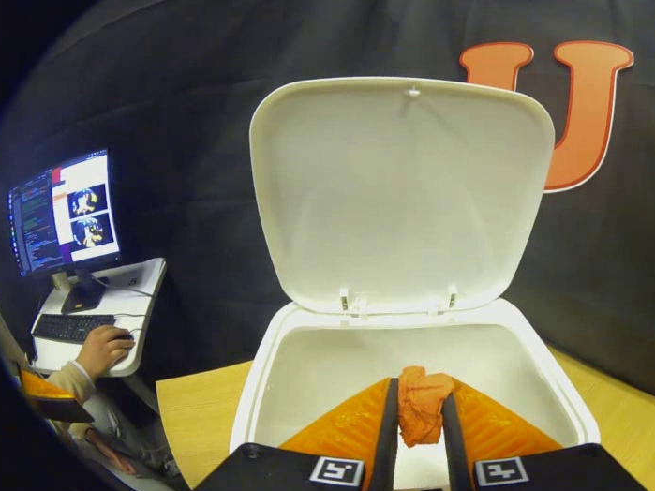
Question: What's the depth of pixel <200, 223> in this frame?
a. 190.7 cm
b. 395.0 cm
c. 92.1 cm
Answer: c

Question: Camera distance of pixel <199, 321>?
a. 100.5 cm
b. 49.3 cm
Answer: a

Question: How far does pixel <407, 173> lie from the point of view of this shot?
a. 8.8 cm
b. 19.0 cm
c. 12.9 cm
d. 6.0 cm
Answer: b

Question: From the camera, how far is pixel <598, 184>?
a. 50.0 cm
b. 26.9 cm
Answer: b

